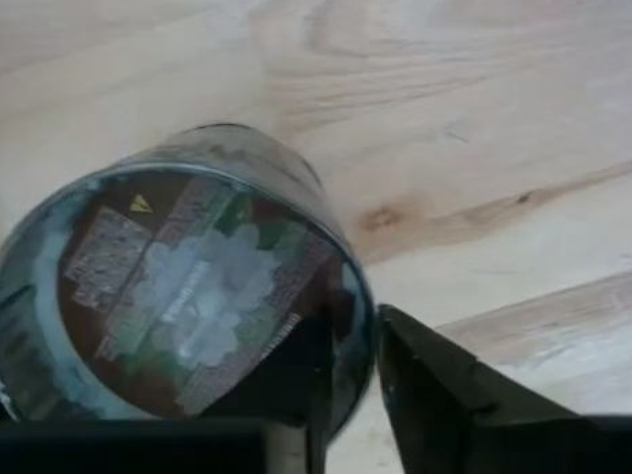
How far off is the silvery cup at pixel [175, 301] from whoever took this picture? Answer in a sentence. The silvery cup at pixel [175, 301] is at a depth of 10.0 centimetres.
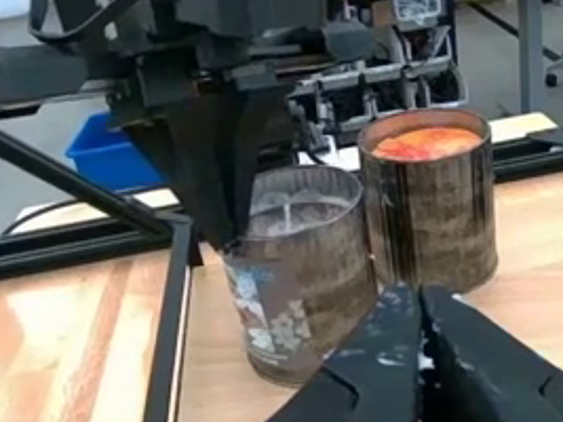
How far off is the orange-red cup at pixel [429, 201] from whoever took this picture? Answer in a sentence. The orange-red cup at pixel [429, 201] is at a depth of 36.4 centimetres.
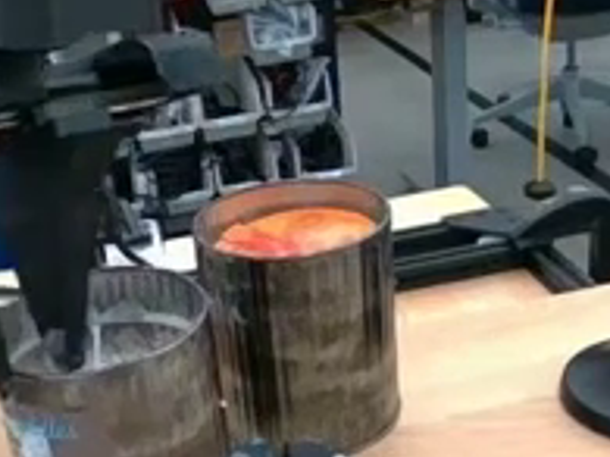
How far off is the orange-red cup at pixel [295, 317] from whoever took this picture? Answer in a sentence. The orange-red cup at pixel [295, 317] is at a depth of 37.1 centimetres.
